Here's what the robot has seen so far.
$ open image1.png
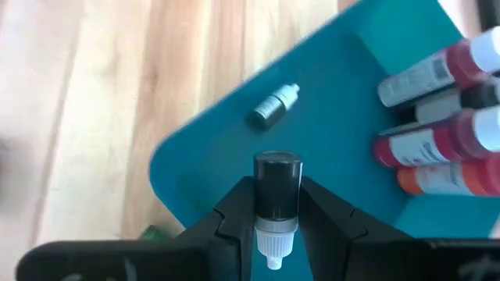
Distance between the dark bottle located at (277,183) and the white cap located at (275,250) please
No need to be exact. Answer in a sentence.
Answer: My estimate is 3 centimetres.
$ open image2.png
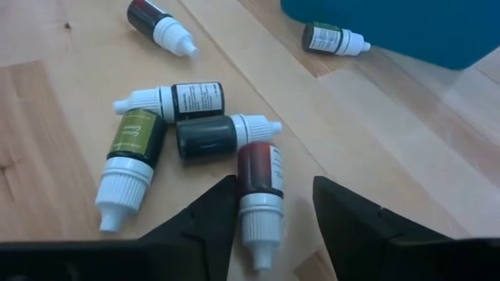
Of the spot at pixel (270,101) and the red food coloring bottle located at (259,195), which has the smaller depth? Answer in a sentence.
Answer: The red food coloring bottle located at (259,195) is closest.
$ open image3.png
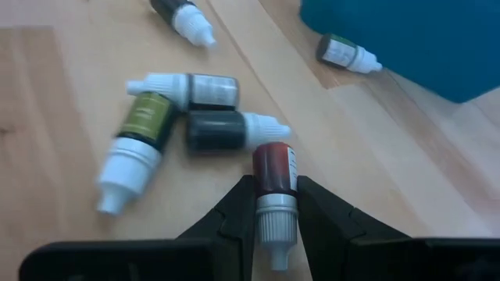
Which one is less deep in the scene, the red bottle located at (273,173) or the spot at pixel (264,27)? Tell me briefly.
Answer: Going with the red bottle located at (273,173).
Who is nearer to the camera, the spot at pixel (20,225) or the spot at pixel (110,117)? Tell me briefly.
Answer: Going with the spot at pixel (20,225).
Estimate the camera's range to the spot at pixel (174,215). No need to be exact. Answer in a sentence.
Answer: It's about 10 centimetres away.
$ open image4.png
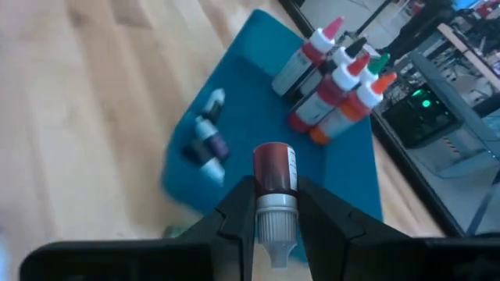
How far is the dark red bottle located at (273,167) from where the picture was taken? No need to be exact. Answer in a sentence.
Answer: The depth is 10 centimetres.
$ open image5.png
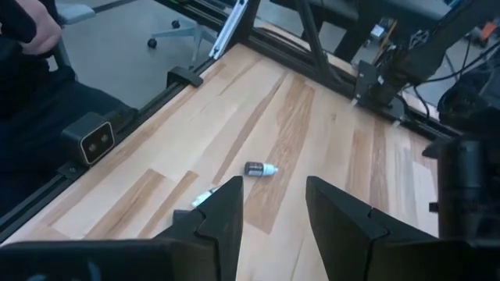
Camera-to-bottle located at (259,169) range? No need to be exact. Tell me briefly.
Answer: Close to 36 centimetres.
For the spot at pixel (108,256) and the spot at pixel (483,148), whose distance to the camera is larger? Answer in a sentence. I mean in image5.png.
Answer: It's the spot at pixel (483,148).
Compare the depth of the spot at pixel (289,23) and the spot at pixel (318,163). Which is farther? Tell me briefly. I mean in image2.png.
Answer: The spot at pixel (289,23).
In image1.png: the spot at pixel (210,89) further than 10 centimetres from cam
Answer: yes
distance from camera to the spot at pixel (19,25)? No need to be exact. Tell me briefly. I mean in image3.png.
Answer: About 12 centimetres from the camera.
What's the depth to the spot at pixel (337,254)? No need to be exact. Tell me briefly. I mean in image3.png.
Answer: Roughly 6 centimetres.
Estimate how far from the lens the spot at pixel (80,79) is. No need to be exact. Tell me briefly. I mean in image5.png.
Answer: About 147 centimetres.
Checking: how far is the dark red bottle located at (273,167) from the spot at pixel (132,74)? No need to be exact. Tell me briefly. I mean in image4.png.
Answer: Roughly 21 centimetres in a straight line.
